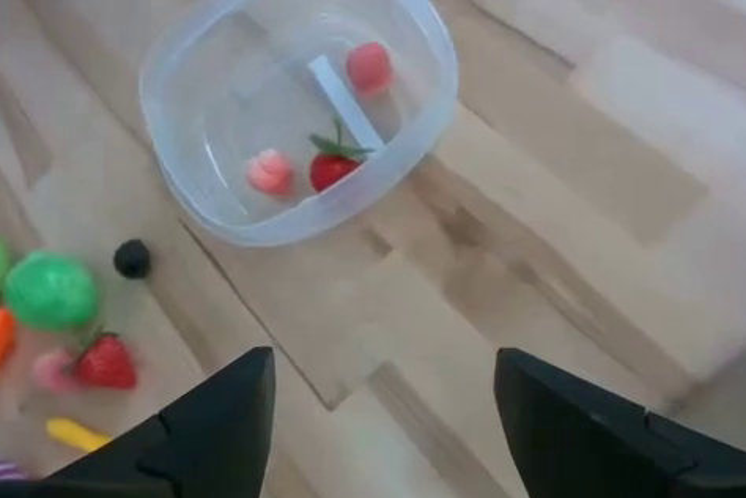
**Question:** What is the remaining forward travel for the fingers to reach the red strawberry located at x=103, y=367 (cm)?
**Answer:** 16.8 cm.

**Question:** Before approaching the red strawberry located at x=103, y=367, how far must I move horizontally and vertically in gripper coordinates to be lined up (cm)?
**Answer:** The sideways and vertical offset from the gripper's axis to the red strawberry located at x=103, y=367 is 15.7 cm to the left and 9.5 cm down.

